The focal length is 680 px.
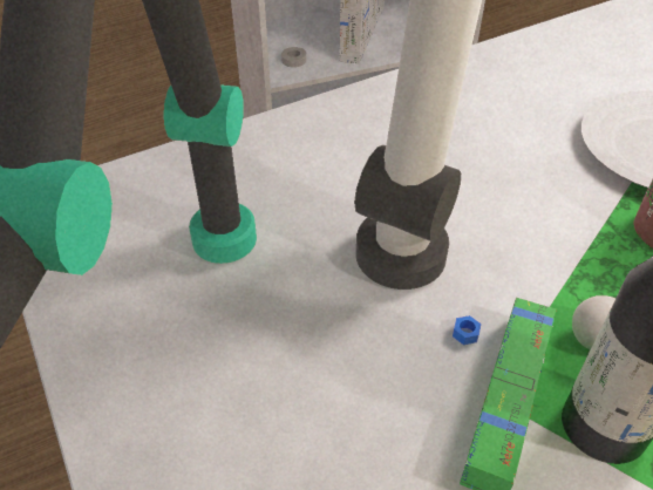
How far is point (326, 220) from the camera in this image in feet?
2.738

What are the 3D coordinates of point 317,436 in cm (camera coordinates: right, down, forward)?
(-0.9, 17.9, 63.6)

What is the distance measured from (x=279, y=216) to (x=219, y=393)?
0.256 m

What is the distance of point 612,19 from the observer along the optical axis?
3.824 ft

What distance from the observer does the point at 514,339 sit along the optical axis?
0.666m

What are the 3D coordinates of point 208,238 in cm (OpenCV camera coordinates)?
(-13.5, -0.7, 76.5)

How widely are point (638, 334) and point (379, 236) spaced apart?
30.5 cm

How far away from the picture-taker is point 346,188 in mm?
876

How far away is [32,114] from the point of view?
33.1 centimetres

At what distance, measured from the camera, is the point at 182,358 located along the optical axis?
27.37 inches

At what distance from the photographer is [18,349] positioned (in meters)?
1.677

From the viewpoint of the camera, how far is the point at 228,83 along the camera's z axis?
2.498m

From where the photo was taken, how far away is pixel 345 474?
2.004ft

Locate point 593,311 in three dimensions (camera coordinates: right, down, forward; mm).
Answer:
(258, 64, 673)
